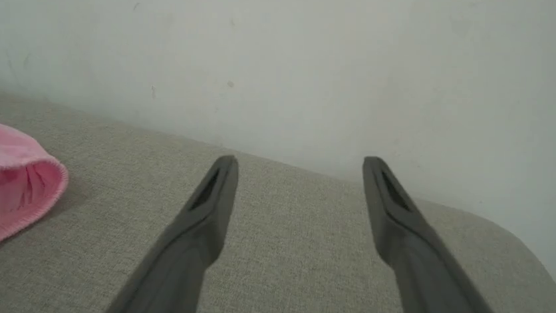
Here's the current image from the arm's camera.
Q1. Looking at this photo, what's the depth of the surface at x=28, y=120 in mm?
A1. 374 mm.

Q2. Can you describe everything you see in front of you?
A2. I see a grey, textured, fabric-like surface with a pale, slightly marked wall behind it. A pink, soft-looking fabric item is partly in view at the left edge. My two dark gripper fingers reach in from the bottom, with nothing between them.

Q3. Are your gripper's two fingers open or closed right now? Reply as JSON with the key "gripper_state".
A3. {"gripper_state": "open"}

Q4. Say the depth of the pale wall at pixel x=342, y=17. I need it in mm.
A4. 414 mm.

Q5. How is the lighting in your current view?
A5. The lighting is dim and soft, with no strong glare.

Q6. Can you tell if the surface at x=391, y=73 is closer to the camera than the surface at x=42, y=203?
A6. No.

